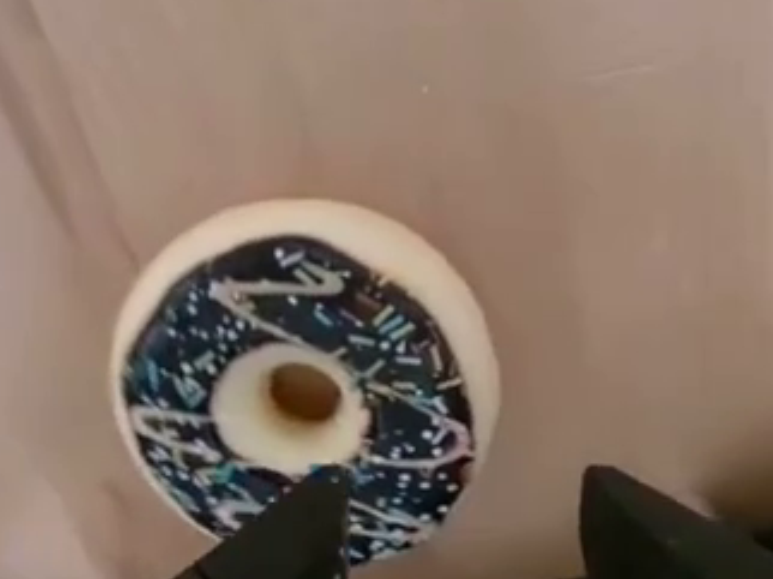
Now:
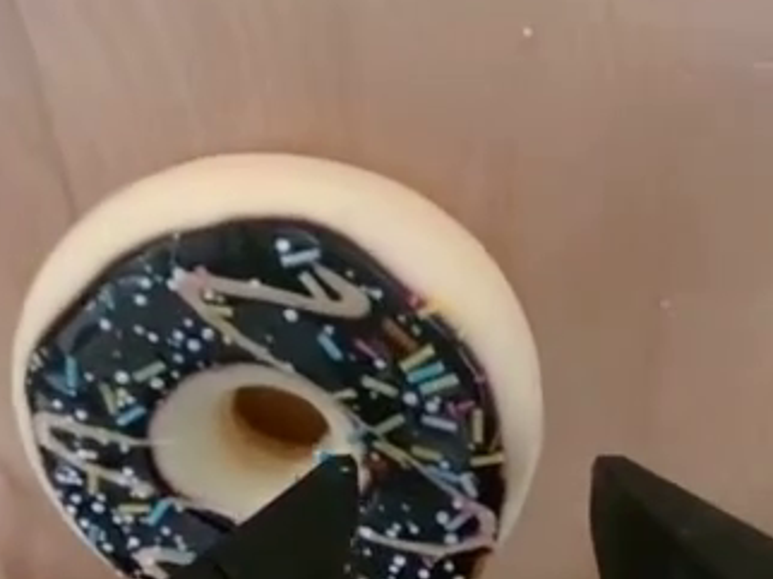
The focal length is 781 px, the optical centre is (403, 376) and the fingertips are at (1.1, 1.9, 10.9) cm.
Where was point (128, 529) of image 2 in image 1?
[207, 490]
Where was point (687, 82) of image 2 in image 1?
[541, 97]
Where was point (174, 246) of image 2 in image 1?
[208, 268]
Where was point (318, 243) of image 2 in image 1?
[302, 247]
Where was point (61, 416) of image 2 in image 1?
[149, 408]
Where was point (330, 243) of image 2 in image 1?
[310, 247]
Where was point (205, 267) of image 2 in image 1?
[230, 277]
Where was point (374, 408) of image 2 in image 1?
[361, 358]
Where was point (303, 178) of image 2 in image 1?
[289, 209]
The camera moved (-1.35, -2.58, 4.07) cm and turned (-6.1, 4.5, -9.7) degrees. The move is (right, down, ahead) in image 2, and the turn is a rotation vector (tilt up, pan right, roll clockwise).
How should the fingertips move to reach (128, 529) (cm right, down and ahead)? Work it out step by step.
In image 1: (207, 490)
Lens distortion: small
With the camera's turn undone = (207, 490) rotated by (6.1, -4.5, 9.7) degrees = (133, 368)
Parallax in y = 368 - 529 = -161 px
Pixels from centre = 368 - 376 = -8 px
Depth = (focal length · move down - pixels from centre · move ahead) / parallax = (781 · (-2.58) - (-8) · 4.07) / (-161) = (-2014.98 - (-32.56)) / (-161) = -1982.42 / (-161) = 12.3 cm
Right of the camera = (x - centre x) · depth / focal length = (128 - 403) · 12.3 / 781 = -4.3 cm
Down from the camera = (y - centre y) · depth / focal length = (529 - 376) · 12.3 / 781 = 2.4 cm
From the fingertips = (right, down, depth) - fingertips = (-4.3, 2.4, 12.3) - (1.1, 1.9, 10.9) = (-5.4, 0.5, 1.4) cm
Would closing now pinch that exact spot? no
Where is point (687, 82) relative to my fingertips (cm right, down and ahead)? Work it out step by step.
In image 1: (541, 97)
Lens distortion: small
With the camera's turn undone = (541, 97) rotated by (6.1, -4.5, 9.7) degrees = (537, 27)
Parallax in x = 537 - 687 = -150 px
Pixels from centre = 537 - 403 = 134 px
Depth = (focal length · move right - pixels from centre · move ahead) / parallax = (781 · (-1.35) - 134 · 4.07) / (-150) = (-1054.35 - 545.38) / (-150) = -1599.73 / (-150) = 10.7 cm
Right of the camera = (x - centre x) · depth / focal length = (687 - 403) · 10.7 / 781 = 3.9 cm
Down from the camera = (y - centre y) · depth / focal length = (82 - 376) · 10.7 / 781 = -4.0 cm
From the fingertips = (right, down, depth) - fingertips = (3.9, -4.0, 10.7) - (1.1, 1.9, 10.9) = (2.8, -5.9, -0.2) cm
Would closing now pinch that exact spot? no
